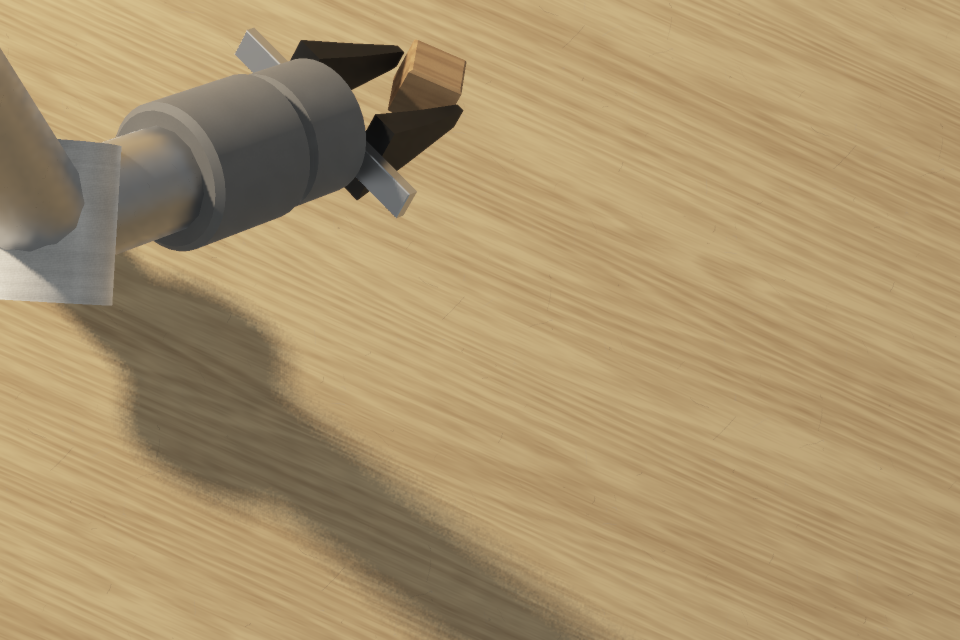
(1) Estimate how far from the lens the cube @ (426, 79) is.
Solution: 1.41 m
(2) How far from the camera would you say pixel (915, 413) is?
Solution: 1.75 m
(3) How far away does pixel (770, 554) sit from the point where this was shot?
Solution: 1.75 m
